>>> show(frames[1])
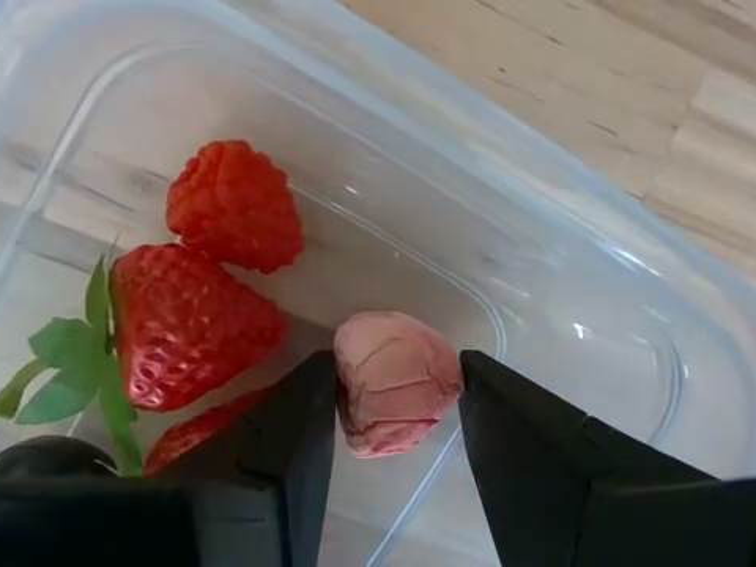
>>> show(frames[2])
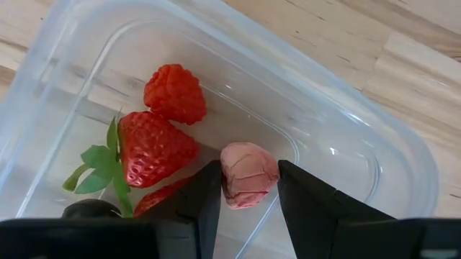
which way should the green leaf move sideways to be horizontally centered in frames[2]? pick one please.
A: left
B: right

B: right

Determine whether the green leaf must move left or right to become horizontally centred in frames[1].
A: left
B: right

B: right

